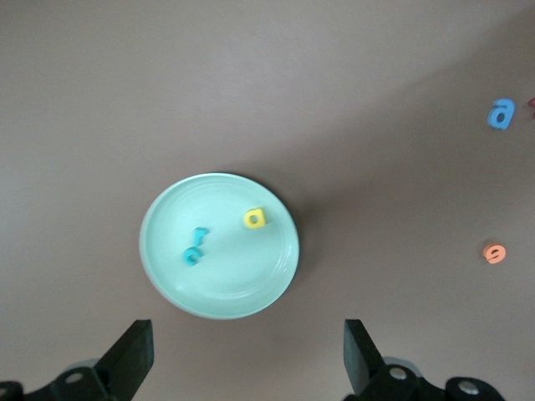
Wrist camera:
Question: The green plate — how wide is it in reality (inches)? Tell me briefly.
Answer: roughly 7.8 inches

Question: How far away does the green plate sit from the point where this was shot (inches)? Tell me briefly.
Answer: 17.0 inches or so.

